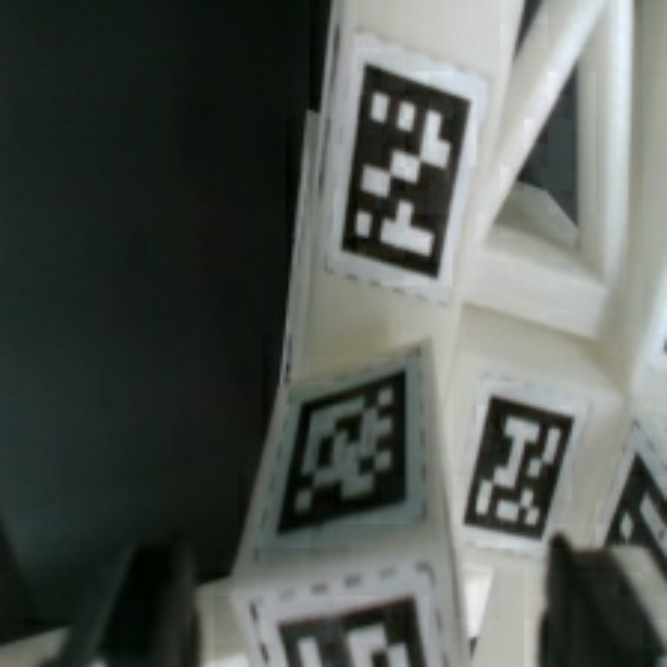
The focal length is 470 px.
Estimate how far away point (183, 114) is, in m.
0.178
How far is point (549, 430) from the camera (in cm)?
10.4
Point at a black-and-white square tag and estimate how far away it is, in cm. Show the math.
Pixel: (409, 123)
Opposite edges: (337, 155), (468, 181)
Size in pixels = √((468 − 337)² + (181 − 155)²) = 134 px
Actual size ≈ 2.5 cm
Depth = focal length × actual size / size in pixels = 470 × 2.5 / 134 = 8.8 cm
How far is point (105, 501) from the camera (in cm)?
21.9
